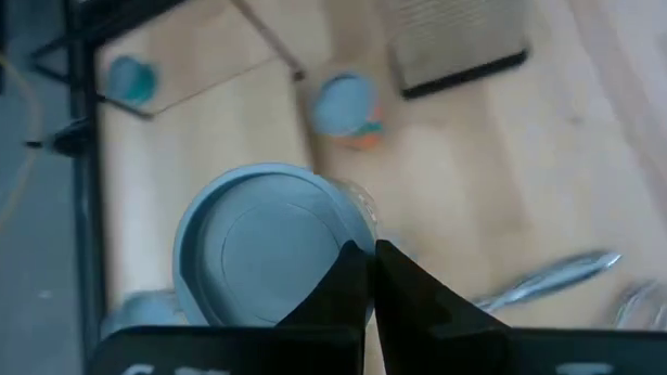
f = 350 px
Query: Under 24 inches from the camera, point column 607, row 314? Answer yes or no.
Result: yes
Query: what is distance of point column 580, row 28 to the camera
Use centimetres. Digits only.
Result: 32.8
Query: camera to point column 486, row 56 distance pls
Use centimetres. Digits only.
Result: 33.7
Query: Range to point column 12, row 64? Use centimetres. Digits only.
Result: 64.5
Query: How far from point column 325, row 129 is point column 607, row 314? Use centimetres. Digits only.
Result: 28.8
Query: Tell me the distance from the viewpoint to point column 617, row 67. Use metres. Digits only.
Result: 0.312
